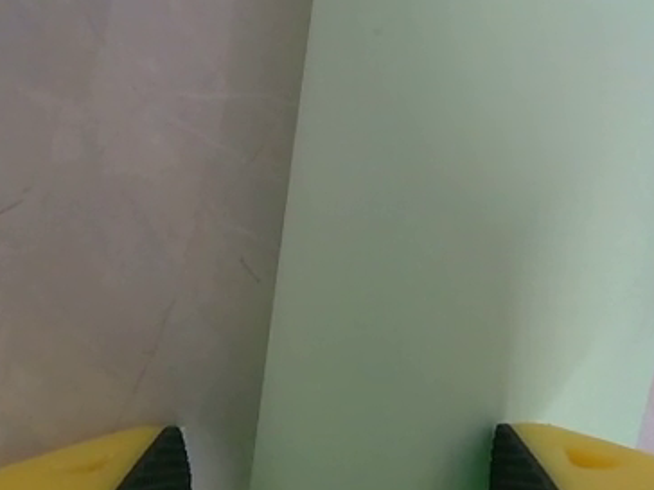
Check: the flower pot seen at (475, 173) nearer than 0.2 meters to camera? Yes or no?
Not visible

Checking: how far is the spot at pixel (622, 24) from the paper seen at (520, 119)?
0.023 meters

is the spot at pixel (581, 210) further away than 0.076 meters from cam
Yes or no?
Yes

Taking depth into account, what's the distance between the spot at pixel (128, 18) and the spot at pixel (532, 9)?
0.055 meters

